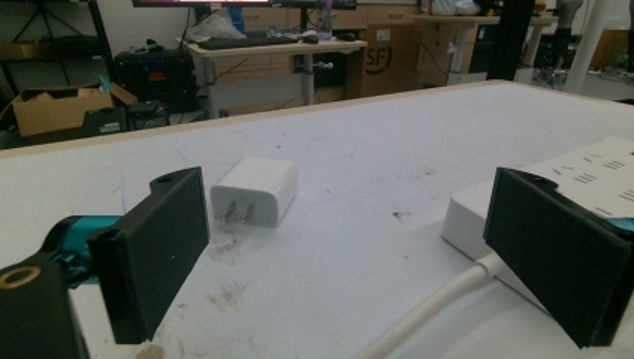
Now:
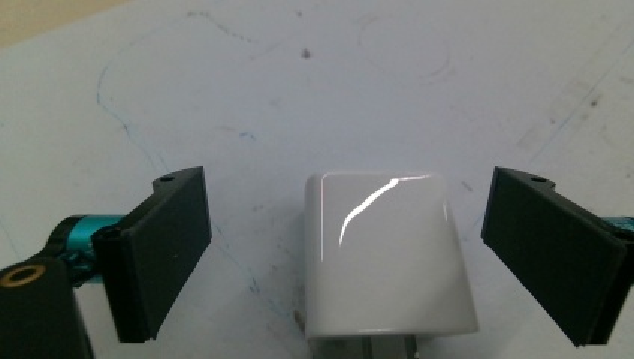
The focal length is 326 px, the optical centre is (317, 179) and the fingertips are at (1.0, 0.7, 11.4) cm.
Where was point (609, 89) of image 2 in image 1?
[444, 170]
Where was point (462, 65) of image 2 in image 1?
[359, 155]
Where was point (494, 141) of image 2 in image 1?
[355, 179]
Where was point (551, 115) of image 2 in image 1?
[398, 175]
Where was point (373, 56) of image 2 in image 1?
[312, 149]
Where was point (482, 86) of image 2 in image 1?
[364, 162]
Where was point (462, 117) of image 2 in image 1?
[344, 170]
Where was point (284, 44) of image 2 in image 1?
[270, 142]
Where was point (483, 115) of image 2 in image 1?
[356, 171]
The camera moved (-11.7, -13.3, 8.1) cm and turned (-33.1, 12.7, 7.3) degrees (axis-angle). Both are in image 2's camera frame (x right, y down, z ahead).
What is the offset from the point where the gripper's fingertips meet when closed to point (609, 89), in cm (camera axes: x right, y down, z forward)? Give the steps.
In image 1: (444, 170)
Lens distortion: small
With the camera's turn undone = (444, 170) rotated by (33.1, -12.7, -7.3) degrees = (367, -54)
Shift in x = 367 − 609 = -242 px
Pixels from centre = 367 − 317 = 50 px
Depth = (focal length × move right − pixels from centre × move ahead) ÷ shift = (326 × (-11.7) − 50 × 8.1) ÷ (-242) = (-3814.2 − 405) ÷ (-242) = -4219.2 ÷ (-242) = 17.4 cm
Right of the camera ≈ 15.8 cm
Down from the camera ≈ -4.9 cm
From the fingertips = (right, down, depth) − fingertips = (15.8, -4.9, 17.4) − (1.0, 0.7, 11.4) = (14.8, -5.6, 6.0) cm
Would closing now pinch that exact spot? no
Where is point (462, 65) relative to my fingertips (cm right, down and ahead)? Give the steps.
In image 1: (359, 155)
Lens distortion: small
With the camera's turn undone = (359, 155) rotated by (33.1, -12.7, -7.3) degrees = (267, -71)
Shift in x = 267 − 462 = -195 px
Pixels from centre = 267 − 317 = -50 px
Depth = (focal length × move right − pixels from centre × move ahead) ÷ shift = (326 × (-11.7) − (-50) × 8.1) ÷ (-195) = (-3814.2 − (-405)) ÷ (-195) = -3409.2 ÷ (-195) = 17.5 cm
Right of the camera = (x − centre x) × depth ÷ focal length = (462 − 317) × 17.5 ÷ 326 = 7.8 cm
Down from the camera = (y − centre y) × depth ÷ focal length = (65 − 179) × 17.5 ÷ 326 = -6.1 cm
From the fingertips = (right, down, depth) − fingertips = (7.8, -6.1, 17.5) − (1.0, 0.7, 11.4) = (6.8, -6.8, 6.1) cm
Would closing now pinch that exact spot? no
